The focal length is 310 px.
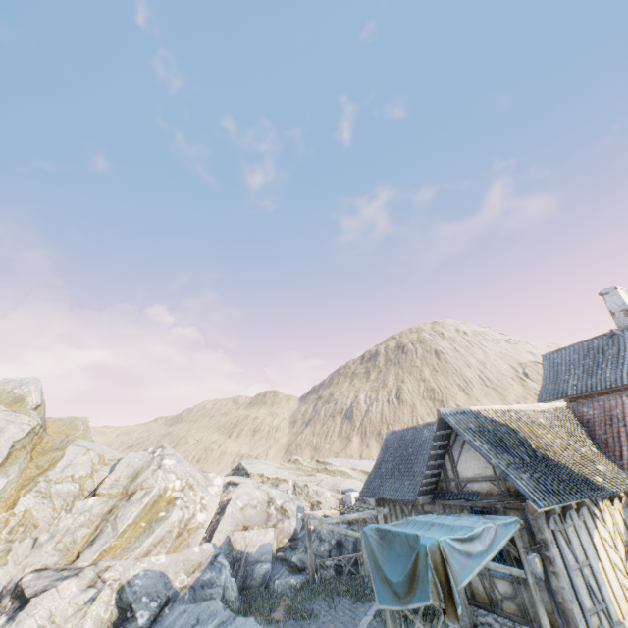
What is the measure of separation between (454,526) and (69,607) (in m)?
14.7

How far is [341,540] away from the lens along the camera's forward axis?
17.6 m

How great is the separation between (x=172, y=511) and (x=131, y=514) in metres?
1.89

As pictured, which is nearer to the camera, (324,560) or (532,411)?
(532,411)

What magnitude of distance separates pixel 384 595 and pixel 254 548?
10.8m

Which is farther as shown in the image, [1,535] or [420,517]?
[1,535]

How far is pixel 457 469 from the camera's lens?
38.1 feet

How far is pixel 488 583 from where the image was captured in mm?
9898

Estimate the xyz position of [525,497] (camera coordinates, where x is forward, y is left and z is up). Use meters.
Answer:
(9.34, -6.29, -5.47)

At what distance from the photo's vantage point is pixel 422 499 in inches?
479

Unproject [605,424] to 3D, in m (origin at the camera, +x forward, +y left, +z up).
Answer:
(12.55, -11.66, -4.41)

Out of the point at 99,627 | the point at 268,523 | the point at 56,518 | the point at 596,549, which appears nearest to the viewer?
the point at 596,549

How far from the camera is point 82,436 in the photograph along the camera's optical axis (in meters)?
25.1

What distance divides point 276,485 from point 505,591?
22.0 metres

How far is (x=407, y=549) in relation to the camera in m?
8.53

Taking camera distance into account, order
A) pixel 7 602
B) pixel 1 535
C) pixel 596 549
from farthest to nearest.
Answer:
pixel 1 535, pixel 7 602, pixel 596 549

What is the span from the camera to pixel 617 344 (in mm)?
16781

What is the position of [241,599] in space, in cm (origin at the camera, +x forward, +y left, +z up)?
(1355, 311, -1231)

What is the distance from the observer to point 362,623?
35.6ft

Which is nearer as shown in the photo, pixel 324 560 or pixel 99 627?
pixel 99 627

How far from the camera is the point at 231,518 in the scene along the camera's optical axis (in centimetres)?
1847

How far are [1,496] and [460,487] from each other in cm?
2111

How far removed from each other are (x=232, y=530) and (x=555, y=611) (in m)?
15.3
